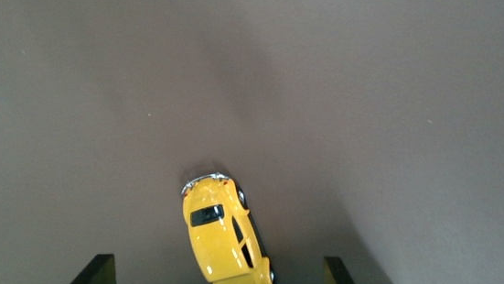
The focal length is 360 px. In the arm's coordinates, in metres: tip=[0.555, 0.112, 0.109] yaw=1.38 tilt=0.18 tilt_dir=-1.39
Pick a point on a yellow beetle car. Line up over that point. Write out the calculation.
Yellow beetle car: pixel (225, 240)
Going straight down, the gripper lands at: (254, 186)
Error right in the image ≈ -0.017 m
Error up in the image ≈ -0.029 m
Image right, in the arm's axes = (cos(yaw), sin(yaw)) = (cos(1.38), sin(1.38)) = (0.190, 0.982)
Image up, in the arm's axes = (-sin(yaw), cos(yaw)) = (-0.982, 0.190)
Move = error right * image right + error up * image up = -0.017 * (0.190, 0.982) + (-0.029) * (-0.982, 0.190) = (0.025, -0.022) m
Target = tip + move = (0.555, 0.112) + (0.025, -0.022) = (0.580, 0.090) m
Length of the move = sqrt(0.025^2 + (-0.022)^2) = 0.033 m
Lined up before the move (within 0.02 m)? 0.033 >= 0.02, so no
